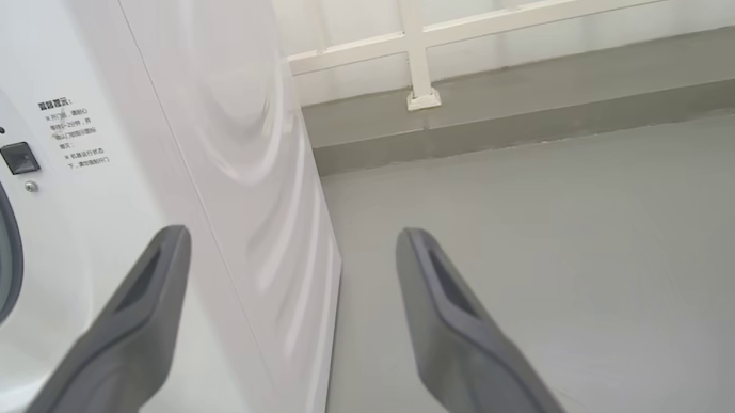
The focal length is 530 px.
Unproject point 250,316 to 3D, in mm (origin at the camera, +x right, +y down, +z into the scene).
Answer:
(-103, 98, 457)

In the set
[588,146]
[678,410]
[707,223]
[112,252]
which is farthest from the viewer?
[588,146]

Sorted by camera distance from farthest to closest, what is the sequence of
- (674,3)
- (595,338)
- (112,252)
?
(674,3)
(595,338)
(112,252)

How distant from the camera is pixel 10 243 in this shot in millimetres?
373

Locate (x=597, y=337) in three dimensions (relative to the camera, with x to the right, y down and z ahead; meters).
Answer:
(0.289, 0.167, 0.720)

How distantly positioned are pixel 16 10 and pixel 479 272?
0.737 m

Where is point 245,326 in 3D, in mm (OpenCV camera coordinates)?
(-104, 104, 444)

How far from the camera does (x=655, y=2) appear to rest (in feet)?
3.899

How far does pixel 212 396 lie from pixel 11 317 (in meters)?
0.194

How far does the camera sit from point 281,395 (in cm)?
51.2

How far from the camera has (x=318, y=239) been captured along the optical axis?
779 millimetres

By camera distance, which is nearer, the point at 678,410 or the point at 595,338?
the point at 678,410

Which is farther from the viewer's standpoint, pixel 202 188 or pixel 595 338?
pixel 595 338

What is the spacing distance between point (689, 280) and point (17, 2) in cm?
83.5

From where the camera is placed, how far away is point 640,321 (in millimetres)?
732

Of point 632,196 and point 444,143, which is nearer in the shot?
point 632,196

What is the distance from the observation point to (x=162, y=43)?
0.359 meters

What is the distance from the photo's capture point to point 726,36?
128.3 centimetres

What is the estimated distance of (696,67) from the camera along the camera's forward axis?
1.176 m

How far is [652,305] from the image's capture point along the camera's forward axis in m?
0.750

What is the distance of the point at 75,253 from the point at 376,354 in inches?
18.92

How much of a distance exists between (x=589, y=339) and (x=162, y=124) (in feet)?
1.988

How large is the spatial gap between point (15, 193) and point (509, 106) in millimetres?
1044
